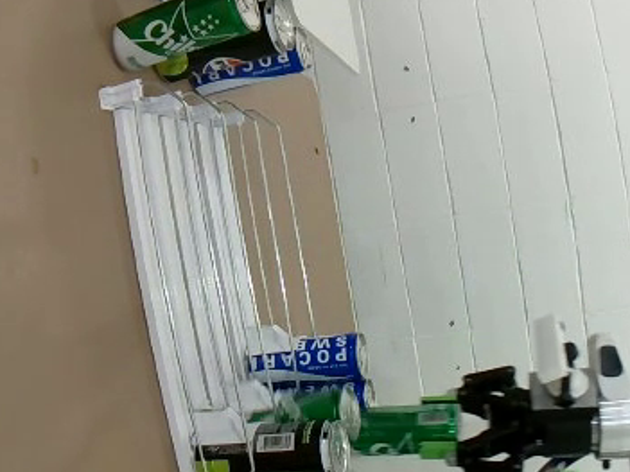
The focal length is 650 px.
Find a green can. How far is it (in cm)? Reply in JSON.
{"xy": [422, 431], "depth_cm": 63.2}
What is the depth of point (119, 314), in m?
0.503
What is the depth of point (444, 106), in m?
2.024
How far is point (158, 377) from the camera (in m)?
0.552
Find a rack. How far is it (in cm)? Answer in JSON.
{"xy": [216, 236], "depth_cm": 69.0}
